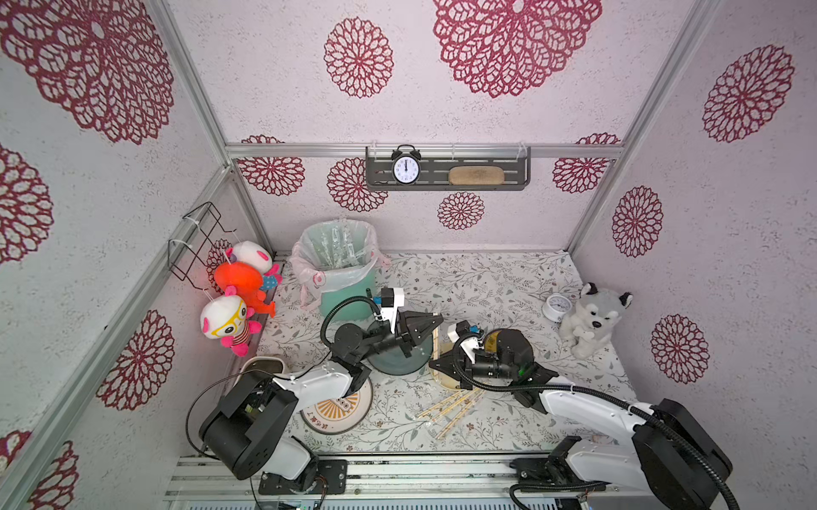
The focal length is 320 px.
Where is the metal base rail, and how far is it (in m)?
(552, 475), 0.680 m
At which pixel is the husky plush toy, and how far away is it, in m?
(589, 325), 0.856 m
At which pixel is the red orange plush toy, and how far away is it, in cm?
(254, 296), 98.2 cm
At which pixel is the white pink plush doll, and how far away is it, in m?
(271, 273), 1.044 m
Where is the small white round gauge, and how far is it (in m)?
(556, 306), 1.031 m
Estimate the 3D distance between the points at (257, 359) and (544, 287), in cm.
96.2
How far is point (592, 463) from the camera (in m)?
0.58
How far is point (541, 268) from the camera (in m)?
1.20
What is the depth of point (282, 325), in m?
1.03
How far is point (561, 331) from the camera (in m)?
1.00
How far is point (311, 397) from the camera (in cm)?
54.0
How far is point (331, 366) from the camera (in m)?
0.63
